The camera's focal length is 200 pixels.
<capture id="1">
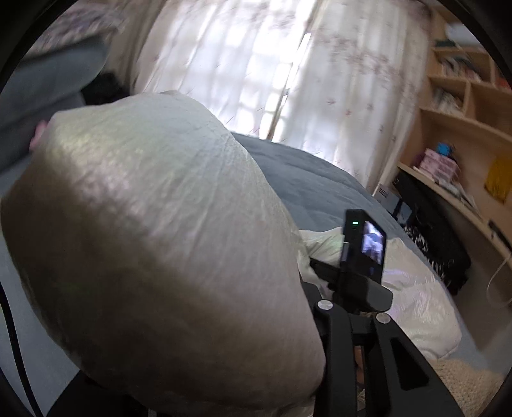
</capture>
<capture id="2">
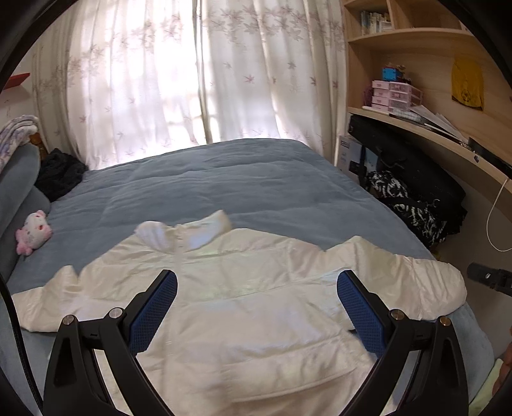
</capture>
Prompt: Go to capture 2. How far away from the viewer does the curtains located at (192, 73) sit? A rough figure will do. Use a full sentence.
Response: The curtains located at (192, 73) has a depth from the camera of 0.92m.

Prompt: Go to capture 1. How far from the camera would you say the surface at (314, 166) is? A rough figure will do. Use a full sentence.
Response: The estimated depth of the surface at (314, 166) from the camera is 0.95m.

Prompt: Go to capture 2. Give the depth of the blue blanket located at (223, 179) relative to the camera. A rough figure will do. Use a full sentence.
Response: The blue blanket located at (223, 179) is at a depth of 0.74m.

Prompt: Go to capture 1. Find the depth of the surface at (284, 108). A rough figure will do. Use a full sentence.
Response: The estimated depth of the surface at (284, 108) from the camera is 1.12m.

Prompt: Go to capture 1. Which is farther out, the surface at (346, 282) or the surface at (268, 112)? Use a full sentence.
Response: Between the surface at (346, 282) and the surface at (268, 112), the one lying at greater depth is the surface at (268, 112).

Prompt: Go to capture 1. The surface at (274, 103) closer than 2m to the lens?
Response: Yep.

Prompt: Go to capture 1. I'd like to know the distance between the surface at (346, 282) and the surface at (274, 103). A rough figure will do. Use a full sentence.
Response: The actual distance between the surface at (346, 282) and the surface at (274, 103) is close to 1.21m.

